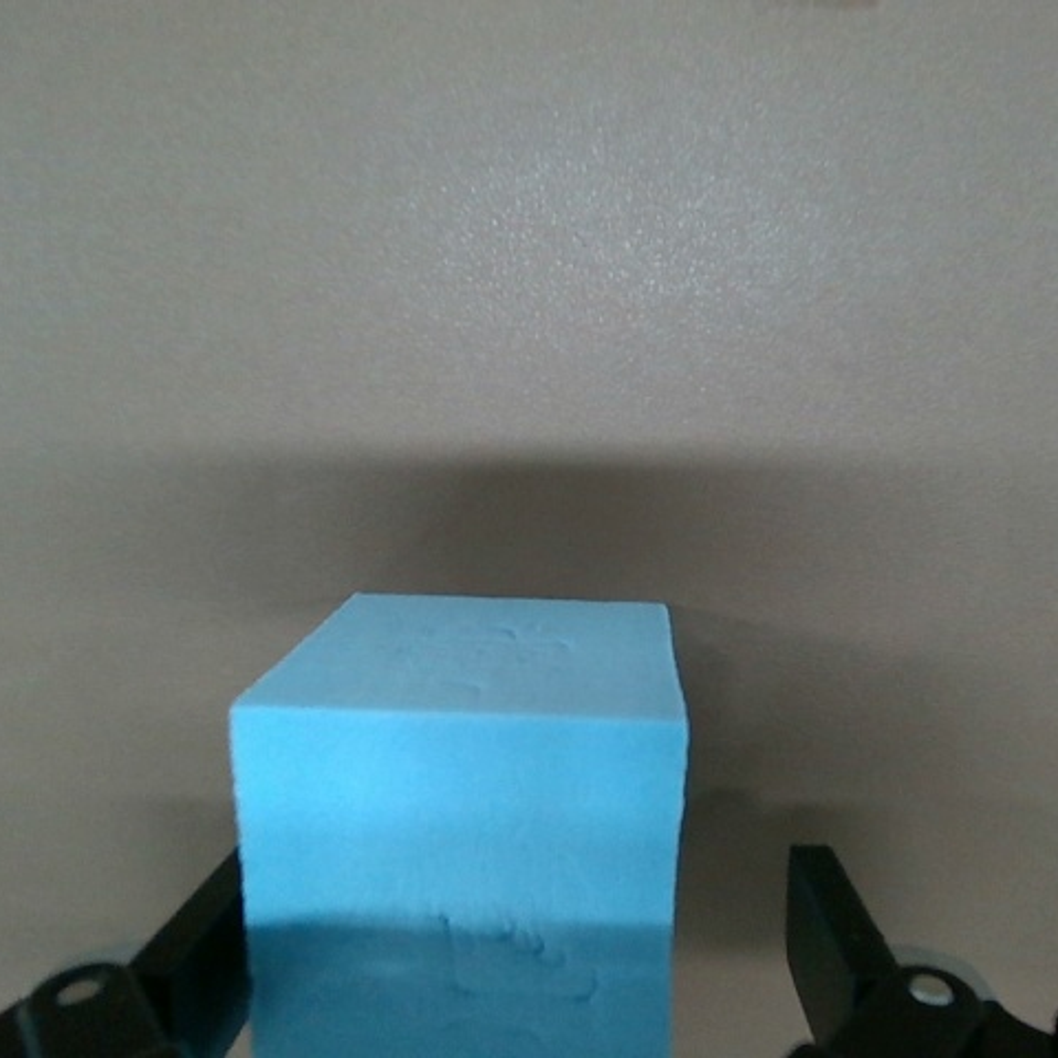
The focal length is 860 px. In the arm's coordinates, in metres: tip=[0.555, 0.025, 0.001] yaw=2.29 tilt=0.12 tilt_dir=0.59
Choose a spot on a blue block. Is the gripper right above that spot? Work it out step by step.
Blue block: pixel (461, 765)
Spot straight below the gripper: (543, 830)
Offset right in the picture ≈ -0.005 m
Offset up in the picture ≈ 0.044 m
Picture right, in the arm's axes = (cos(yaw), sin(yaw)) = (cos(2.29), sin(2.29)) = (-0.659, 0.752)
Picture up, in the arm's axes = (-sin(yaw), cos(yaw)) = (-0.752, -0.659)
Move = offset right · picture right + offset up · picture up = -0.005 · (-0.659, 0.752) + 0.044 · (-0.752, -0.659) = (-0.030, -0.033) m
New position = tip + move = (0.555, 0.025) + (-0.030, -0.033) = (0.525, -0.008) m
Distance to move = √((-0.030)² + (-0.033)²) = 0.045 m
Lined up (within 0.02 m)? 0.045 ≥ 0.02, so no
